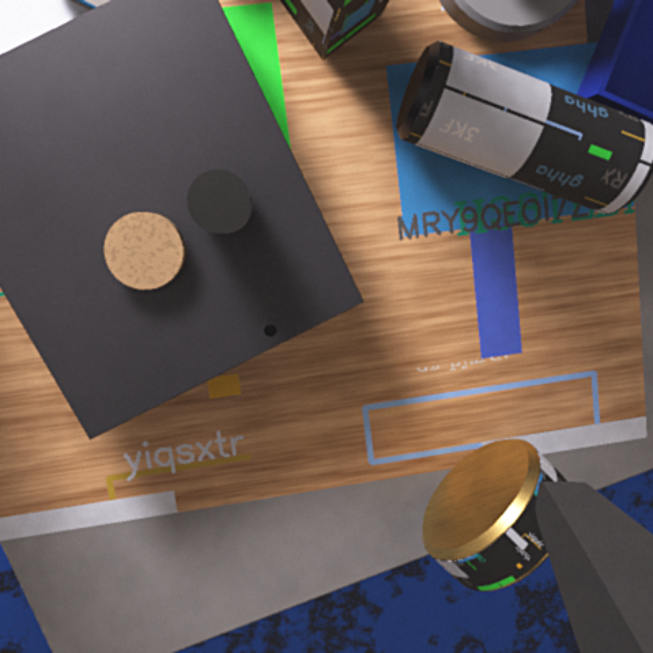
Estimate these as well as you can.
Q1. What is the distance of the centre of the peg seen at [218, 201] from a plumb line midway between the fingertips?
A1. 5.9 centimetres.

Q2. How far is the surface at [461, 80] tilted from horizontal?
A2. 11 deg.

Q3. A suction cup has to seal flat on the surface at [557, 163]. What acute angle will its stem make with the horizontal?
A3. 54 deg.

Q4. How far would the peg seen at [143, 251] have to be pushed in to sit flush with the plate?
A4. 1.0 centimetres.

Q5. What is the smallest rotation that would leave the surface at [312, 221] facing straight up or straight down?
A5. 0 deg.

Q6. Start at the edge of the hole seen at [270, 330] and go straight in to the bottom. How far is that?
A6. 0.9 centimetres.

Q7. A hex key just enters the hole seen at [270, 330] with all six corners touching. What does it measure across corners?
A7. 0.7 centimetres.

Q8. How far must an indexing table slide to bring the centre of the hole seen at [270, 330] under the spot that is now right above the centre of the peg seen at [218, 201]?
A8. 6.6 centimetres.

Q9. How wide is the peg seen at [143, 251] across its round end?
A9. 3.7 centimetres.

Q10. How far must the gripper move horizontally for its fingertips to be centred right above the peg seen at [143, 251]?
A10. 6.5 centimetres.

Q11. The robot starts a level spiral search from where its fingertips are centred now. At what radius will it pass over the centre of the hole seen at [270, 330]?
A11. 0.8 centimetres.

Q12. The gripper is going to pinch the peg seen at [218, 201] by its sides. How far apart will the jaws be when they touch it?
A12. 2.7 centimetres.

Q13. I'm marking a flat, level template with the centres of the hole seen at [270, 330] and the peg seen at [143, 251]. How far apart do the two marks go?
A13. 7.2 centimetres.

